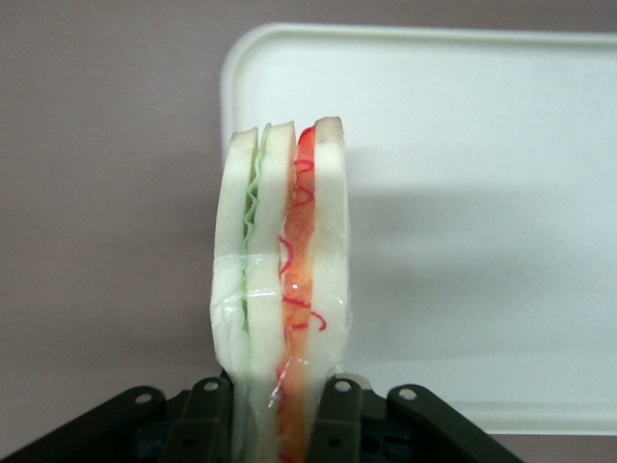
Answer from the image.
<question>Relative to the camera, is the point at (336,272) farther off than the point at (135,322)? Answer yes or no.</question>
<answer>No.</answer>
<question>Relative to the camera, is the sandwich near (281,290) farther off than the point at (556,389)? Answer yes or no.</question>
<answer>No.</answer>
<question>So how far away from us is the point at (122,306) in this picture? (in cm) Tell me briefly.</question>
<answer>About 25.9 centimeters from the camera.</answer>
<question>What distance is there between the sandwich near (281,290) and the point at (496,325)? (in cm) Answer in a sentence.</question>
<answer>That's roughly 20.8 centimeters.</answer>
<question>Give an estimate of the distance between the point at (556,389) and the point at (336,272). (in cm) Tell me briefly.</question>
<answer>Straight line: 25.7 centimeters.</answer>
<question>distance between the point at (135,322) and the point at (48,412)? (in cm) Tell me briefly.</question>
<answer>~10.4 centimeters</answer>
